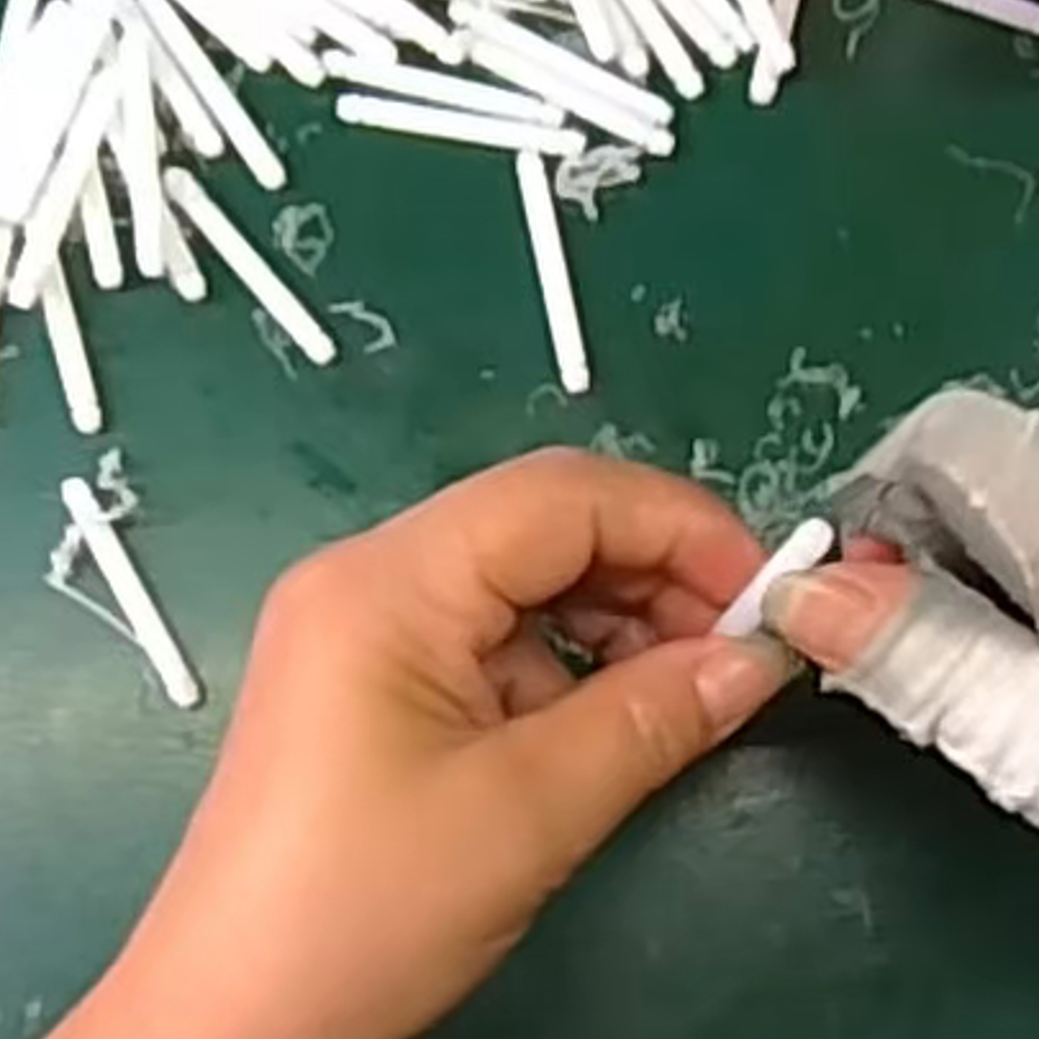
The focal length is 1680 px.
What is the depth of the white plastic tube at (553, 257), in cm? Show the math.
Edge pixels: (528, 148), (578, 397)
Real size ≈ 6.0 cm
Size in pixels = √((578 − 528)² + (397 − 148)²) = 254 px
Depth = focal length × real size / size in pixels = 1680 × 6.0 / 254 = 39.7 cm
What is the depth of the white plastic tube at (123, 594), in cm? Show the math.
Edge pixels: (72, 477), (183, 710)
Real size ≈ 6.0 cm
Size in pixels = √((183 − 72)² + (710 − 477)²) = 258 px
Depth = focal length × real size / size in pixels = 1680 × 6.0 / 258 = 39.1 cm
